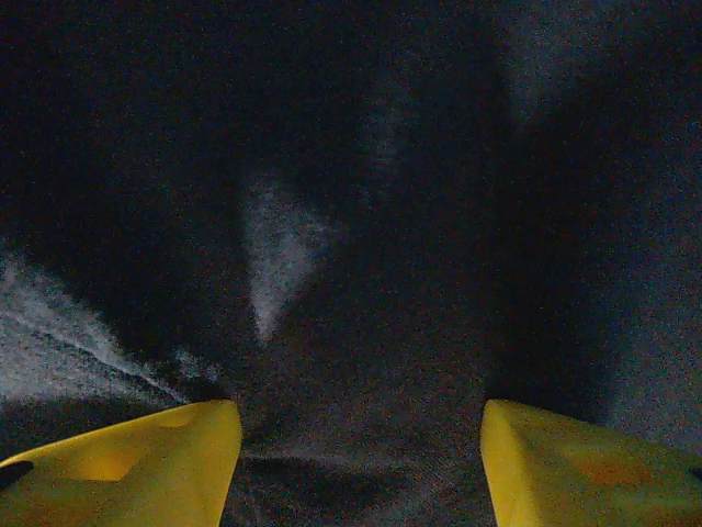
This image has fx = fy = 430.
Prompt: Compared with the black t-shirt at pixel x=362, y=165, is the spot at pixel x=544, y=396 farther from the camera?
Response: yes

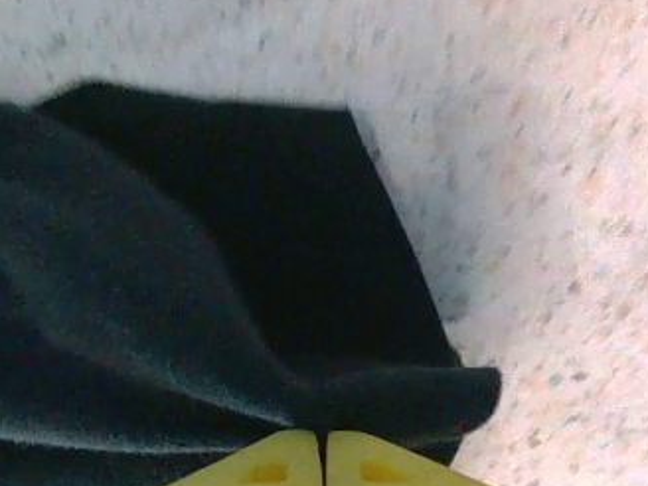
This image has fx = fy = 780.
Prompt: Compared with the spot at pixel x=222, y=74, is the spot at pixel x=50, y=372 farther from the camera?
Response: no

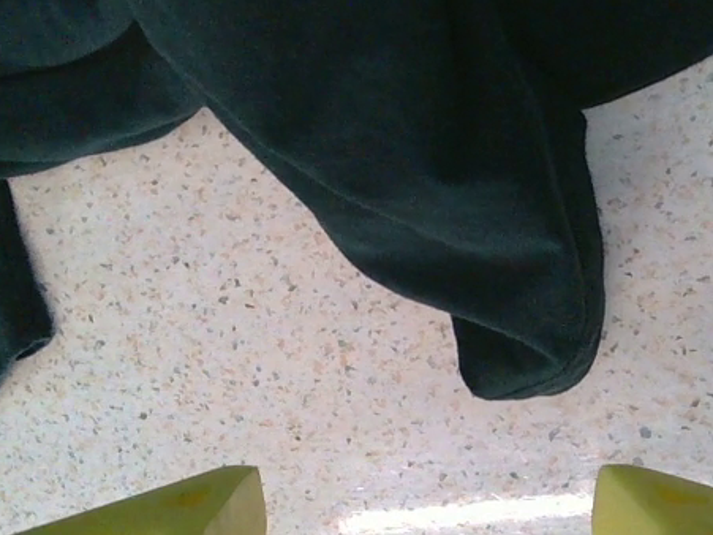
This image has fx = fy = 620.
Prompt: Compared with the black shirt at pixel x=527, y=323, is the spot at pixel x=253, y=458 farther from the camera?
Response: yes

